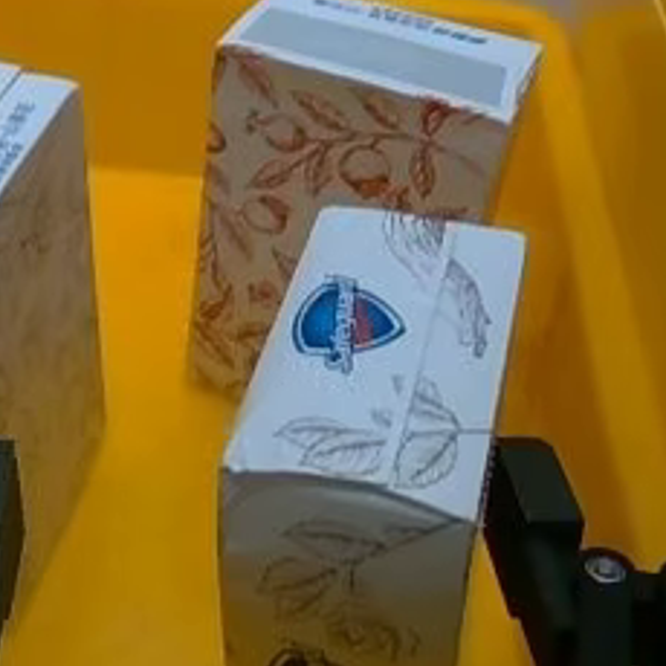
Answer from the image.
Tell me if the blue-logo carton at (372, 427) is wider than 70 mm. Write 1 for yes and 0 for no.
0
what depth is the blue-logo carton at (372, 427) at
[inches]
The depth is 6.1 in.
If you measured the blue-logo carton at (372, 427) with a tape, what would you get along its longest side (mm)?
close to 71 mm
